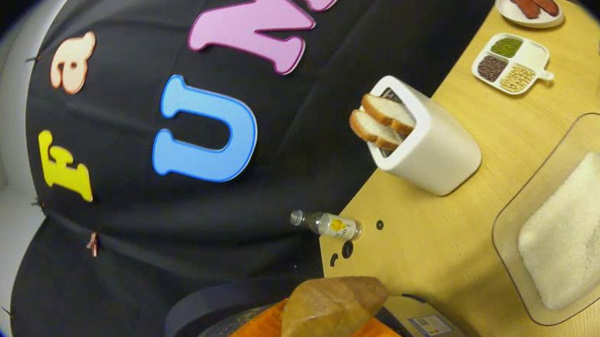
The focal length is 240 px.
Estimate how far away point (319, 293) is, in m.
0.087
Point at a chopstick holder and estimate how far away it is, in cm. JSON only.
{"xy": [434, 149], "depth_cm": 30.7}
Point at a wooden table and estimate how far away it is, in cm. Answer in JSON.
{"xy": [427, 247], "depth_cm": 42.0}
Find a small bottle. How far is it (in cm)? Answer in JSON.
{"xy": [325, 223], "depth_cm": 60.6}
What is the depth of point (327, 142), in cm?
61.8
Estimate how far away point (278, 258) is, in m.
0.935
